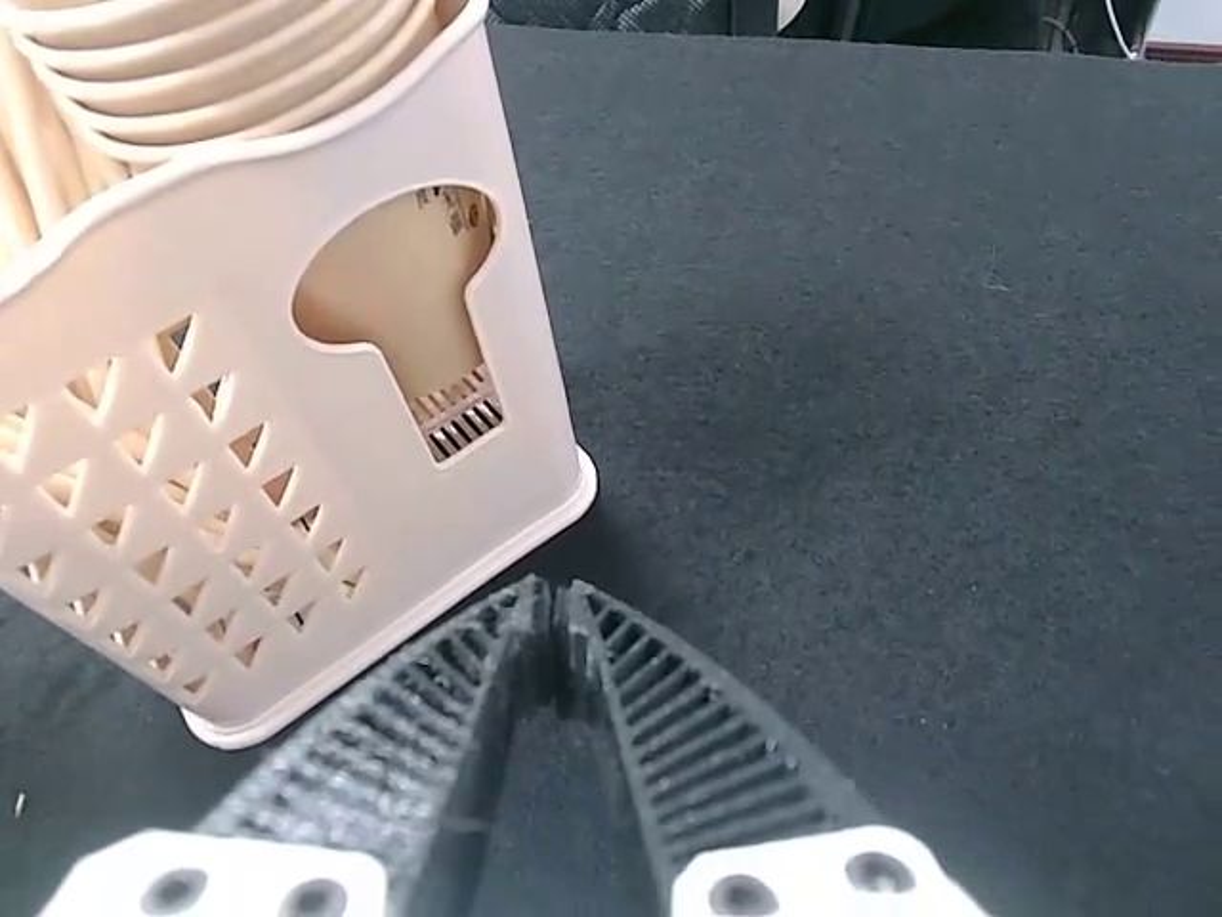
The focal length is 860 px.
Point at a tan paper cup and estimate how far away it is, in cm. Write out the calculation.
Pixel: (277, 56)
Endpoints: (67, 98), (352, 33)
Span in pixels = √((352 - 67)² + (98 - 33)²) = 292 px
Real span ≈ 4.8 cm
Distance = focal length · real span / span in pixels = 860 · 4.8 / 292 = 14.1 cm
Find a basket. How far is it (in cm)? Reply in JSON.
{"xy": [337, 507], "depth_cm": 20.8}
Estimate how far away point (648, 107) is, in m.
0.379
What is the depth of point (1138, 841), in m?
0.192
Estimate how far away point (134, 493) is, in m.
0.174
